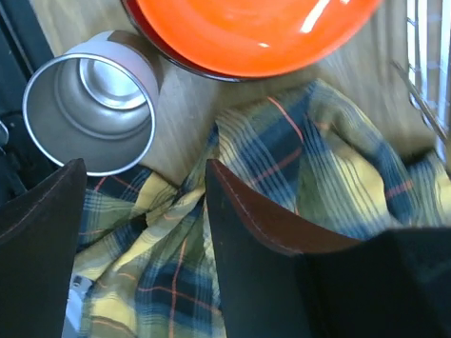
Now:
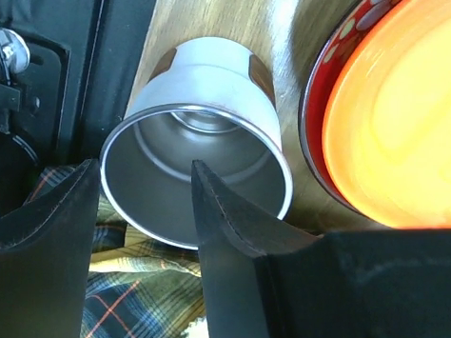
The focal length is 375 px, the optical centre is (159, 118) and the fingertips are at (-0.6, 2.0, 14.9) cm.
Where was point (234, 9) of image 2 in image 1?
[90, 13]
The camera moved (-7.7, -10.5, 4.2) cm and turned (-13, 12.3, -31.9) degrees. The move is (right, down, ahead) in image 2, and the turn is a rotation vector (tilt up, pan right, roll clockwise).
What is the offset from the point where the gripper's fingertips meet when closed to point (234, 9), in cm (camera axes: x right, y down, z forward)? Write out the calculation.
Same point in image 1: (90, 13)
Lens distortion: small
Corrected for the turn = (90, 13) rotated by (13, -12.3, 31.9) degrees = (98, -140)
Disparity in y = -140 - 9 = -149 px
Pixels from centre = -140 - 118 = -258 px
Depth = (focal length * move down - pixels from centre * move ahead) / disparity = (375 * (-10.5) - (-258) * 4.2) / (-149) = (-3937.5 - (-1083.6)) / (-149) = -2853.9 / (-149) = 19.2 cm
Right of the camera = (x - centre x) * depth / focal length = (234 - 159) * 19.2 / 375 = 3.8 cm
Down from the camera = (y - centre y) * depth / focal length = (9 - 118) * 19.2 / 375 = -5.6 cm
Offset = (right, down, depth) - fingertips = (3.8, -5.6, 19.2) - (-0.6, 2.0, 14.9) = (4.4, -7.6, 4.3) cm
Would closing now pinch that exact spot? no
